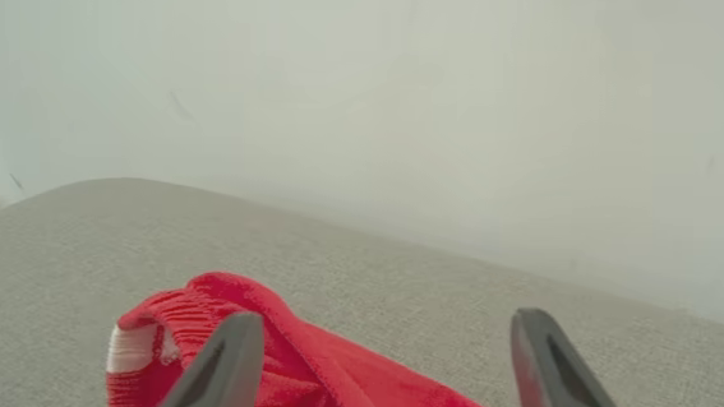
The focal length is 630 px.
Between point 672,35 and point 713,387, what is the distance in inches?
10.18

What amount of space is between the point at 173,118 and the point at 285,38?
21.0 centimetres

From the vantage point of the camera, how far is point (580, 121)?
0.48 metres

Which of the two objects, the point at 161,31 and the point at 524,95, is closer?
the point at 524,95

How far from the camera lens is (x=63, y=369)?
34.3 cm

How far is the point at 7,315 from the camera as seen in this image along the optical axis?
418 millimetres

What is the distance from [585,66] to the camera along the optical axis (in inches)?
18.24

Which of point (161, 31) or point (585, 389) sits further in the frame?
point (161, 31)

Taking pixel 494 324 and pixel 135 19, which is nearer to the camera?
pixel 494 324

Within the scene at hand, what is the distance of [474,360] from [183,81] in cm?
53.9

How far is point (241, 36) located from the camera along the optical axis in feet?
2.14

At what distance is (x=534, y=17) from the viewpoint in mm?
475

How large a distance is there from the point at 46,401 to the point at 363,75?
37.7 cm

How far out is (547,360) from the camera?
9.4 centimetres

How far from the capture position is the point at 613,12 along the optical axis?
441 mm

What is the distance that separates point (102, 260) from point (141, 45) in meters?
0.35

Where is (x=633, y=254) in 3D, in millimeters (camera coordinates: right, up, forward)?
(216, -39, 485)

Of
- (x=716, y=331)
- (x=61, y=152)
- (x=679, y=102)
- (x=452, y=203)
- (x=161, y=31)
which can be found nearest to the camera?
(x=716, y=331)

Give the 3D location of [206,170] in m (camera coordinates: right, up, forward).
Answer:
(-0.180, 0.036, 0.760)

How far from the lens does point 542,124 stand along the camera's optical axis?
498 millimetres

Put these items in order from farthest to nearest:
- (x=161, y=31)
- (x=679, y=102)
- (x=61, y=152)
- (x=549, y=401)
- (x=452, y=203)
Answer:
(x=61, y=152) → (x=161, y=31) → (x=452, y=203) → (x=679, y=102) → (x=549, y=401)

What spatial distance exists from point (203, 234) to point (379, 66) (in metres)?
0.21

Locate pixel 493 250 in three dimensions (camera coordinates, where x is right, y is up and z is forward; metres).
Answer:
(0.119, -0.042, 0.562)
